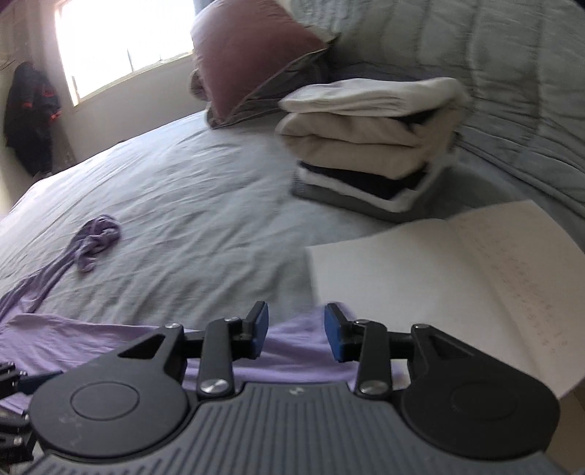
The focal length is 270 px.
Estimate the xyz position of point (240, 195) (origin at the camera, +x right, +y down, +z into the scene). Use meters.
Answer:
(-0.089, -0.079, 0.443)

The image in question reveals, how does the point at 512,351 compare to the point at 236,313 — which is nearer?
the point at 512,351

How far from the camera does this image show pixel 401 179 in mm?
248

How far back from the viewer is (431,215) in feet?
0.975

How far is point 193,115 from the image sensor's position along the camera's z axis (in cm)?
134.2

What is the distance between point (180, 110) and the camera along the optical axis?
2.192 metres

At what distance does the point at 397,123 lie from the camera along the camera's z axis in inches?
8.39

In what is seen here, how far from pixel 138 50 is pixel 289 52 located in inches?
92.63

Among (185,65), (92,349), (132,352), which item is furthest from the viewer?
(185,65)

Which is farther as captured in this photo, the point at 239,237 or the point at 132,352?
the point at 239,237

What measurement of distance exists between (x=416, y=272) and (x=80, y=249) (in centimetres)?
50.3

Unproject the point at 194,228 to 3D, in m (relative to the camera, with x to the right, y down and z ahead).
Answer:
(-0.149, -0.022, 0.391)

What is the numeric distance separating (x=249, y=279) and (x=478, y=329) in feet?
0.742

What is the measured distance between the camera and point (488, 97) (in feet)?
1.068

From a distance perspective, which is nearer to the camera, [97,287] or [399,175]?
[399,175]

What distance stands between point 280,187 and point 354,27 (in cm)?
65.1

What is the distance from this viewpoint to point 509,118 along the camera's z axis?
0.301 m

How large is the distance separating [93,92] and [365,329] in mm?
3031

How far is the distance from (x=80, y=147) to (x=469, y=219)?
3090mm

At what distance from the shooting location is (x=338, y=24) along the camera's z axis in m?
0.744

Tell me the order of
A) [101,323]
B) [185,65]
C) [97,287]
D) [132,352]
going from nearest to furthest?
[132,352], [101,323], [97,287], [185,65]

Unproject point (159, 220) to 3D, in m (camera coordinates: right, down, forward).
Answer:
(-0.235, -0.039, 0.435)

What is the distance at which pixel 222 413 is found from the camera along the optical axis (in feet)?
0.157
